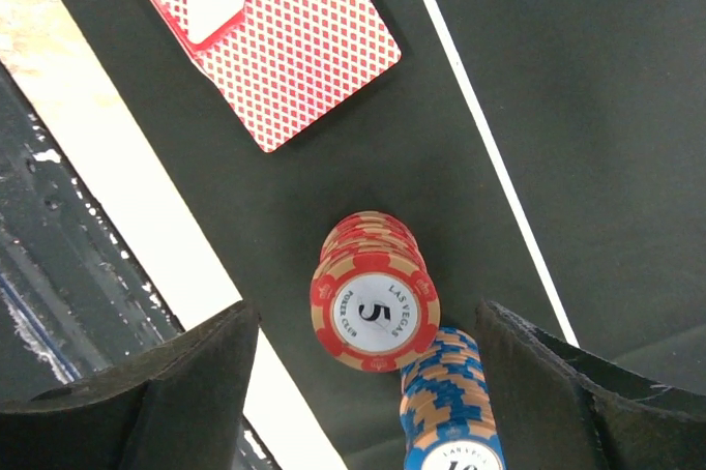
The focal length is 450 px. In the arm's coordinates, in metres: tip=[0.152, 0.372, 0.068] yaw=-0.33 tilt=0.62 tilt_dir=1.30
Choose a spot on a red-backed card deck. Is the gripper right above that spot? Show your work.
Red-backed card deck: pixel (289, 54)
Going straight down, the gripper lands at: (363, 334)
Error right in the image ≈ -0.028 m
Error up in the image ≈ 0.094 m
Image right, in the arm's axes = (cos(yaw), sin(yaw)) = (cos(-0.33), sin(-0.33)) = (0.946, -0.324)
Image up, in the arm's axes = (-sin(yaw), cos(yaw)) = (0.324, 0.946)
Move = error right × image right + error up × image up = -0.028 × (0.946, -0.324) + 0.094 × (0.324, 0.946) = (0.004, 0.098) m
Target = tip + move = (0.152, 0.372) + (0.004, 0.098) = (0.156, 0.470) m
Length of the move = √(0.004² + 0.098²) = 0.098 m
Lined up (within 0.02 m)? 0.098 ≥ 0.02, so no
